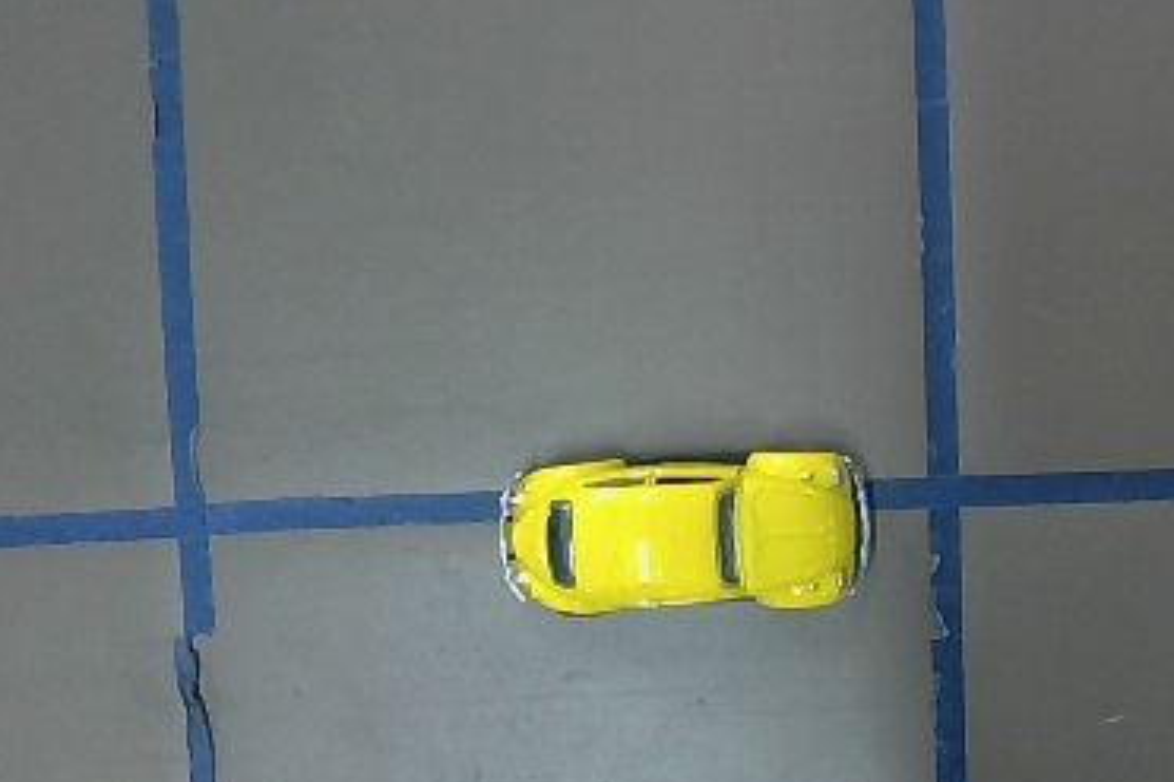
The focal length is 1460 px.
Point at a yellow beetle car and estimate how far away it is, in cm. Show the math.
Location: (599, 536)
Edges: (501, 538), (868, 528)
Apparent size = √((868 - 501)² + (538 - 528)²) = 367 px
Physical size ≈ 11.5 cm
Distance from the camera = focal length × physical size / apparent size = 1460 × 11.5 / 367 = 45.7 cm
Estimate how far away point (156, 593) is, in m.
0.474
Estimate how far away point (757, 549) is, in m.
0.440
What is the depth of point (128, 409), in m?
0.471
